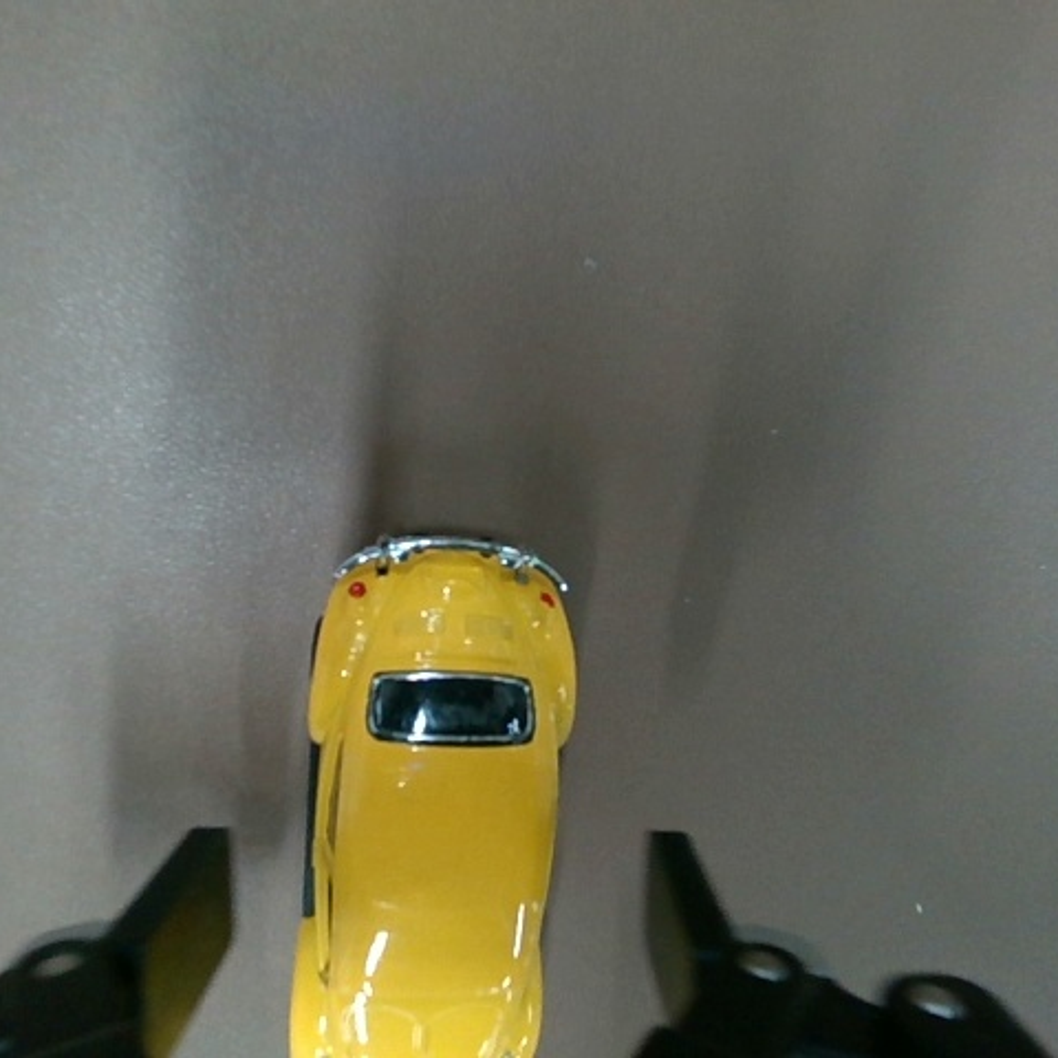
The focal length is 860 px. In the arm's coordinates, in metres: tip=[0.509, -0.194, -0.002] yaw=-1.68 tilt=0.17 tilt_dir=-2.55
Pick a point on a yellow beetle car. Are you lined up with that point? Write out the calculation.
Yellow beetle car: at (437, 818)
Going straight down, the gripper lands at: (440, 861)
Offset right in the image ≈ -0.001 m
Offset up in the image ≈ 0.029 m
Image right, in the arm's axes = (cos(yaw), sin(yaw)) = (cos(-1.68), sin(-1.68)) = (-0.109, -0.994)
Image up, in the arm's axes = (-sin(yaw), cos(yaw)) = (0.994, -0.109)
Move = offset right × image right + offset up × image up = -0.001 × (-0.109, -0.994) + 0.029 × (0.994, -0.109) = (0.029, -0.002) m
New position = tip + move = (0.509, -0.194) + (0.029, -0.002) = (0.538, -0.196) m
Distance to move = √(0.029² + (-0.002)²) = 0.029 m
Lined up (within 0.02 m)? 0.029 ≥ 0.02, so no
